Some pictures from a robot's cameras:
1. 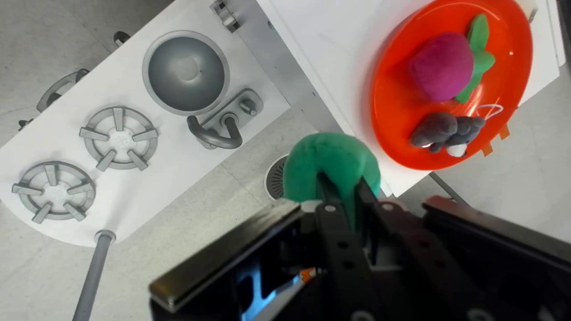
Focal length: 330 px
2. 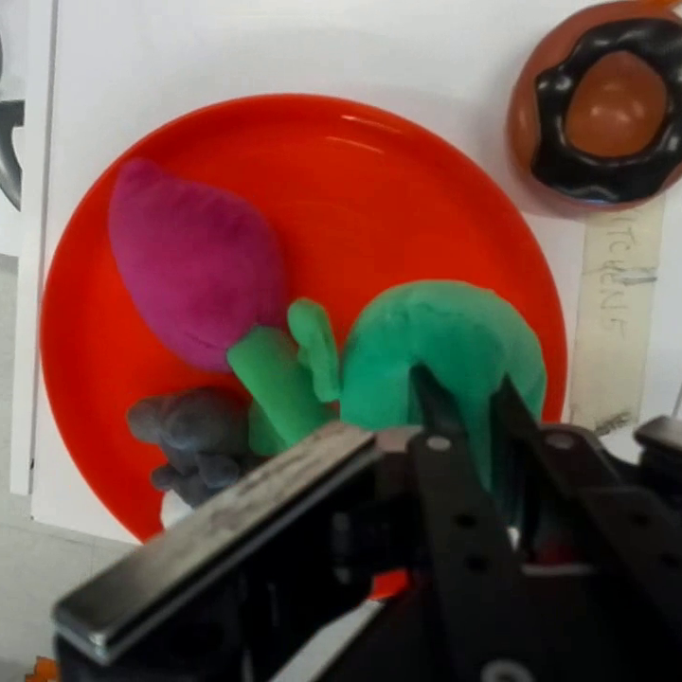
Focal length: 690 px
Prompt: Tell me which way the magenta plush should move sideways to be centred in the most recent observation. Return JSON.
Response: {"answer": "right"}

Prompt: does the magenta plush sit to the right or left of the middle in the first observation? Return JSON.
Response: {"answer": "right"}

